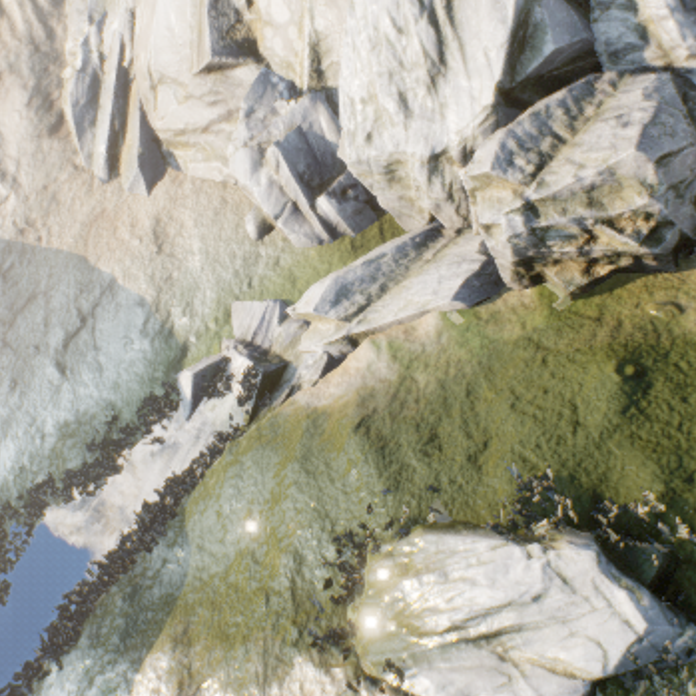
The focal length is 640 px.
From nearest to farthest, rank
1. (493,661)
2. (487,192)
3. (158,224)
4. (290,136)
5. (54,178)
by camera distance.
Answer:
(493,661) < (487,192) < (290,136) < (158,224) < (54,178)

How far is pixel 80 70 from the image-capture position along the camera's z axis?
73.9 feet

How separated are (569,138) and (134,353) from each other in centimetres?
1286

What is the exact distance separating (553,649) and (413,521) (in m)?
2.48

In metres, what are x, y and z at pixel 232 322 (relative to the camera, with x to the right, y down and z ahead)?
(-3.07, -0.73, 16.53)

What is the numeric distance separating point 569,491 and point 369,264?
6.59 m

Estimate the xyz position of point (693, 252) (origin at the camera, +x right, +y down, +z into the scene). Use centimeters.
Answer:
(533, -157, 1046)

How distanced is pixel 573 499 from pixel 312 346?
6.71 meters

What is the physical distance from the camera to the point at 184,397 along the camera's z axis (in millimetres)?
16116

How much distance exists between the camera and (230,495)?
42.1 ft

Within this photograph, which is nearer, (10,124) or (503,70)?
(503,70)

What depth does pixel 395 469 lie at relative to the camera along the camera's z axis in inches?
420

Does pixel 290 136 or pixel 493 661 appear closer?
pixel 493 661

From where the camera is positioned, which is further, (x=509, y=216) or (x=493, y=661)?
(x=509, y=216)

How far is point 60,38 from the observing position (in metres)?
24.7

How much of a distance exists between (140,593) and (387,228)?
9.60m

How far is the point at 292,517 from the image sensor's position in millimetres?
11536

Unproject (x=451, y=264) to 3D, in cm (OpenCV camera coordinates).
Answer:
(201, -172, 1282)

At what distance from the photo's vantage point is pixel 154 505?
14760mm

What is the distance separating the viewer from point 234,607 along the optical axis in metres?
11.5

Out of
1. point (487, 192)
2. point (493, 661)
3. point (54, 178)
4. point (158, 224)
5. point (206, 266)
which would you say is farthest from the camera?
point (54, 178)

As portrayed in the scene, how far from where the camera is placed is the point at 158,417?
1625 centimetres

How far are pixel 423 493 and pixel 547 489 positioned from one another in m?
1.85
